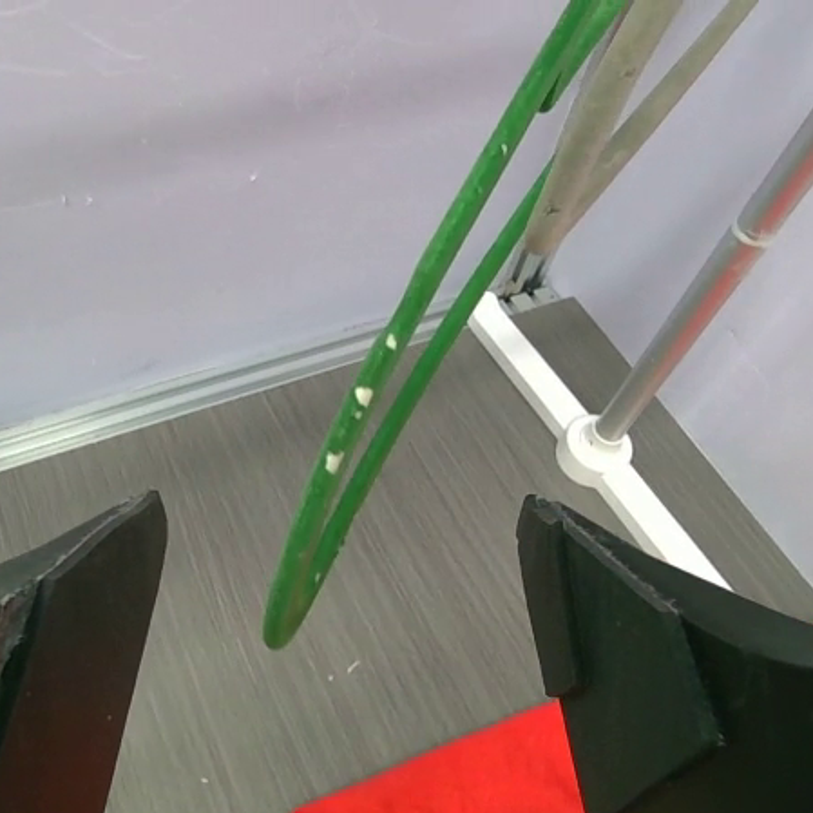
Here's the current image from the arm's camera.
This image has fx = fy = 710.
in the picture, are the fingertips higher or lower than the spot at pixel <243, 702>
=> higher
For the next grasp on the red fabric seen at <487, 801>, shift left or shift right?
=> right
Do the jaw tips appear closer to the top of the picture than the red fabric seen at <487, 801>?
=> yes
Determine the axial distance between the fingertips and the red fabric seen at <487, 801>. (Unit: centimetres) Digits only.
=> 2.7
